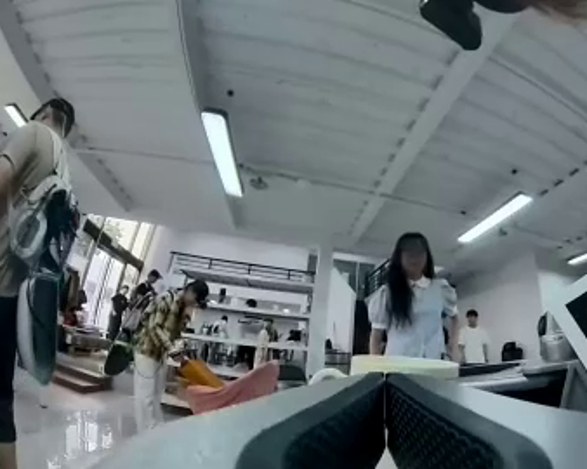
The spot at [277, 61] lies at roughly 1.9m from the camera.
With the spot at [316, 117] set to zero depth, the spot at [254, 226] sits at 2.2m.
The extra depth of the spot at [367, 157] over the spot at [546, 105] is 1.2m.
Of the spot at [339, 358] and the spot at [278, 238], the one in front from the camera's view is the spot at [278, 238].
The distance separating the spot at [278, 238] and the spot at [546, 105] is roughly 4.0m.
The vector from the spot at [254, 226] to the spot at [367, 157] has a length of 2.5m.
